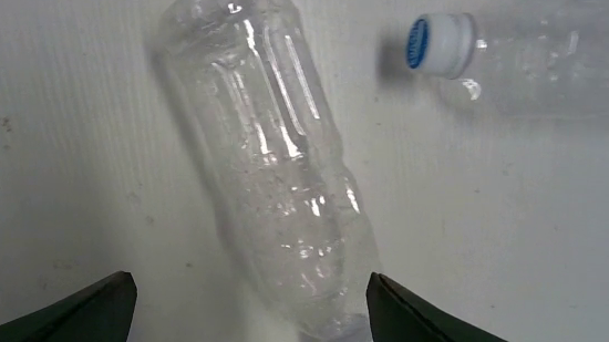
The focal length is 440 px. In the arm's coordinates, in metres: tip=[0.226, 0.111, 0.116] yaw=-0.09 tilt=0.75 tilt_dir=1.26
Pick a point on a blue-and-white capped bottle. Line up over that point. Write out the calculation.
Blue-and-white capped bottle: pixel (534, 41)
Spot straight below the gripper: (220, 235)
Gap right in the image ~ 0.194 m
Gap up in the image ~ 0.118 m
Image right, in the arm's axes = (cos(yaw), sin(yaw)) = (cos(-0.09), sin(-0.09)) = (0.996, -0.090)
Image up, in the arm's axes = (-sin(yaw), cos(yaw)) = (0.090, 0.996)
Move = gap right * image right + gap up * image up = 0.194 * (0.996, -0.090) + 0.118 * (0.090, 0.996) = (0.204, 0.100) m
New position = tip + move = (0.226, 0.111) + (0.204, 0.100) = (0.430, 0.211) m
Distance to move = sqrt(0.204**2 + 0.100**2) = 0.227 m
Lined up before the move (within 0.02 m)? 0.227 >= 0.02, so no
